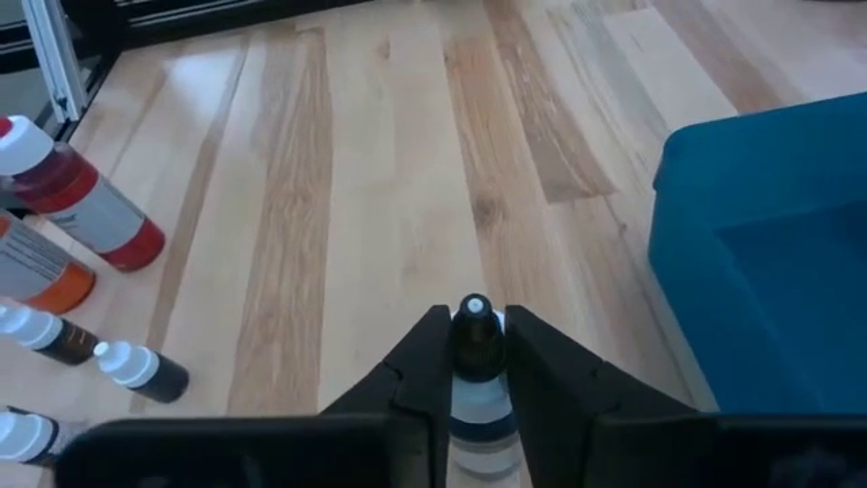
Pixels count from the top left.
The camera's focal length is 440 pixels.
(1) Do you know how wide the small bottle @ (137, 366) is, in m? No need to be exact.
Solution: 0.02 m
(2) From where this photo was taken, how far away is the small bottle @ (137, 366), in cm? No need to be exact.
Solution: 19 cm
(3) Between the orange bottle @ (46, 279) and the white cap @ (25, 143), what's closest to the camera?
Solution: the white cap
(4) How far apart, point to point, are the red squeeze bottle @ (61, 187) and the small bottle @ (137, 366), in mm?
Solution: 103 mm
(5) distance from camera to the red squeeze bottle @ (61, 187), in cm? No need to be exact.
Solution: 22 cm
